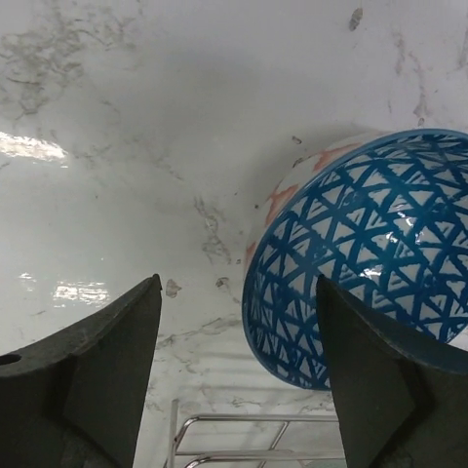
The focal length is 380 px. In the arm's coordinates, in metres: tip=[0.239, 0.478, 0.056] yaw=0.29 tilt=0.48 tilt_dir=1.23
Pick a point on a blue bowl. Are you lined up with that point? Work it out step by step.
Blue bowl: pixel (407, 221)
Spot straight below the gripper: (237, 288)
Gap right in the picture ≈ 0.093 m
Gap up in the picture ≈ 0.007 m
Picture right, in the arm's axes = (cos(yaw), sin(yaw)) = (cos(0.29), sin(0.29)) = (0.958, 0.286)
Picture up, in the arm's axes = (-sin(yaw), cos(yaw)) = (-0.286, 0.958)
Move = gap right × picture right + gap up × picture up = 0.093 × (0.958, 0.286) + 0.007 × (-0.286, 0.958) = (0.087, 0.033) m
Goal = tip + move = (0.239, 0.478) + (0.087, 0.033) = (0.326, 0.511) m
Distance to move = √(0.087² + 0.033²) = 0.093 m
Lined up (within 0.02 m)? 0.093 ≥ 0.02, so no
